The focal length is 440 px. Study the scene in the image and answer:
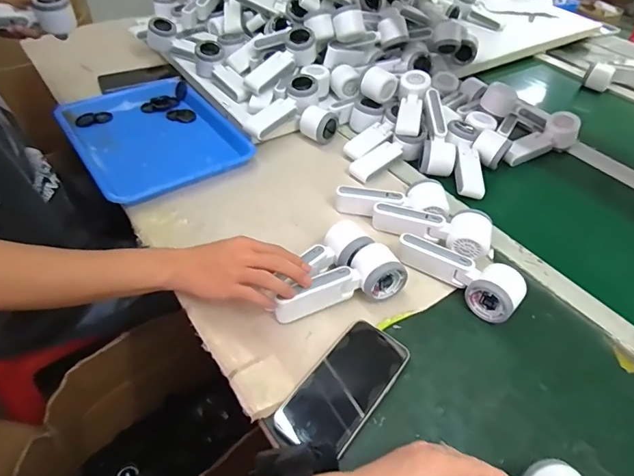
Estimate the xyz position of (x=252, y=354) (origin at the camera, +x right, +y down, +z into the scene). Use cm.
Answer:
(-7.4, 13.3, 51.5)

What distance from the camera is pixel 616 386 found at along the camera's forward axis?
1.631ft

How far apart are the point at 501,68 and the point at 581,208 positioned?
75.6cm

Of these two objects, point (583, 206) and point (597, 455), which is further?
point (583, 206)

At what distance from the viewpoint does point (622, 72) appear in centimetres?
104.3

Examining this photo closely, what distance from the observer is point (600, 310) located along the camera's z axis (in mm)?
582

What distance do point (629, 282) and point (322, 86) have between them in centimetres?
143.5

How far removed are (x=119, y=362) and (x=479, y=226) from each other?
0.705m

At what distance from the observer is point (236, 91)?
845mm

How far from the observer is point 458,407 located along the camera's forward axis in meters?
0.481

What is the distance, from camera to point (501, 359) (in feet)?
1.686

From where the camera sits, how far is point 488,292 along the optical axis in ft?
1.770

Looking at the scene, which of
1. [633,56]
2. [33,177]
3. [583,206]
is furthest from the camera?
[583,206]

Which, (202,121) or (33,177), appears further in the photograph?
(202,121)

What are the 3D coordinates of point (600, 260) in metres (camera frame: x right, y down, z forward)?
(1.074, 0.084, 1.658)

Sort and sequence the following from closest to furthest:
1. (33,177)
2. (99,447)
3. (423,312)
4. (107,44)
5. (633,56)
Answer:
1. (423,312)
2. (33,177)
3. (99,447)
4. (107,44)
5. (633,56)

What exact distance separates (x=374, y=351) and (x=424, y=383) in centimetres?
6.5

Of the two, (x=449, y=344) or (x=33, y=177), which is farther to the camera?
(x=33, y=177)

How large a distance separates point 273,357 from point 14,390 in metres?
0.614

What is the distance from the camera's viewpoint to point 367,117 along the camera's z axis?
831 mm

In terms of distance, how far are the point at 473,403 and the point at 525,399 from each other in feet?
0.184

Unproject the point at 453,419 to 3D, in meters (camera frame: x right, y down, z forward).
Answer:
(0.145, 0.192, 0.473)

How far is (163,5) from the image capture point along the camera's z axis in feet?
3.715
